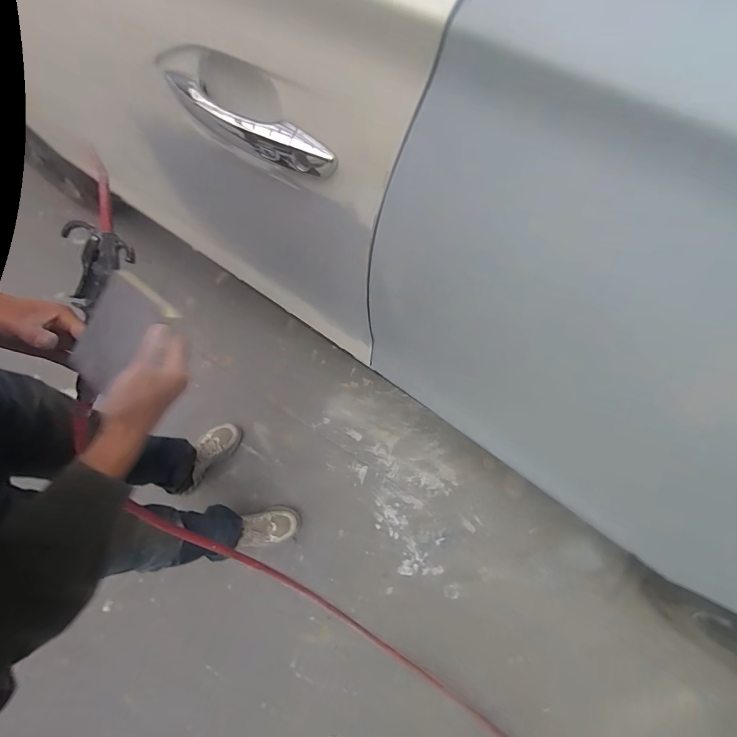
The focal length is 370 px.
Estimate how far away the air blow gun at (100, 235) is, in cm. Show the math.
Edge pixels: (98, 160), (87, 322)
Physical span ≈ 19.0 cm
Span in pixels = √((98 - 87)² + (322 - 160)²) = 162 px
Distance from the camera = focal length × physical span / span in pixels = 370 × 19.0 / 162 = 43.4 cm
